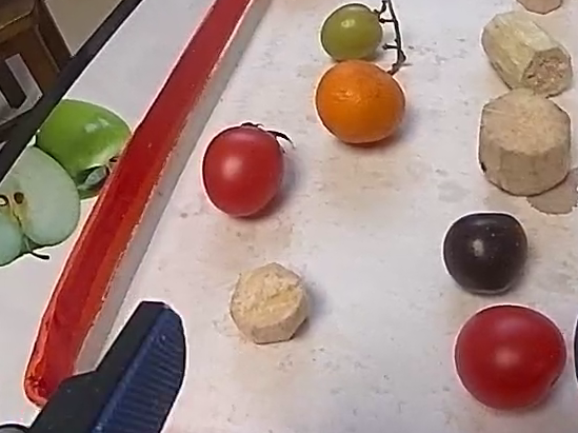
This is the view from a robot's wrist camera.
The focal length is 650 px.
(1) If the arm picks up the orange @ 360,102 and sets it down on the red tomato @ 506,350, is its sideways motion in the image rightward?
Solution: Yes
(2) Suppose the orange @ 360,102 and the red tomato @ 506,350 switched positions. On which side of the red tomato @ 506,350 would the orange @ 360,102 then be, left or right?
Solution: Right
